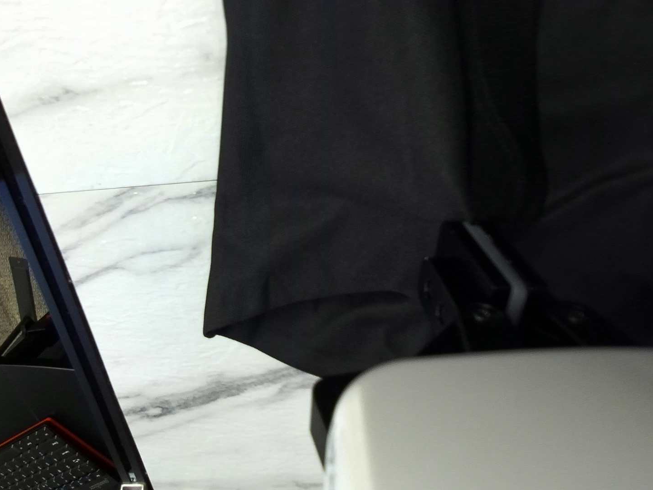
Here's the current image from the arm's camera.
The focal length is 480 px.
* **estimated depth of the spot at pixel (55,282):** 10 inches
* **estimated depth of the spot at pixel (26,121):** 8 inches
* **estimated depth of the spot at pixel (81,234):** 9 inches
